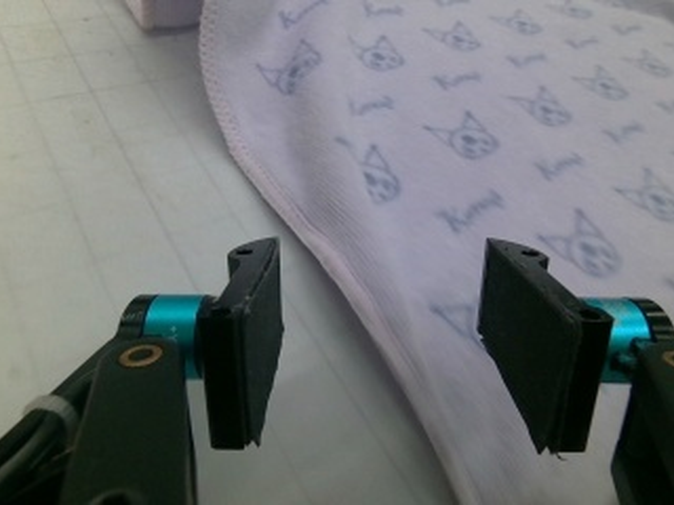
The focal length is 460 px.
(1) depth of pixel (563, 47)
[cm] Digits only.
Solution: 25.2
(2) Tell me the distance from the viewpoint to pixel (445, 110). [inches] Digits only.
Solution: 7.6
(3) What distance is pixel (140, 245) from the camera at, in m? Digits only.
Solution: 0.127
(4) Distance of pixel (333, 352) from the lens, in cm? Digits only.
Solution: 12.0
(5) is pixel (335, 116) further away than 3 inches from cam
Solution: yes
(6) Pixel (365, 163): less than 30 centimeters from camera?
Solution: yes
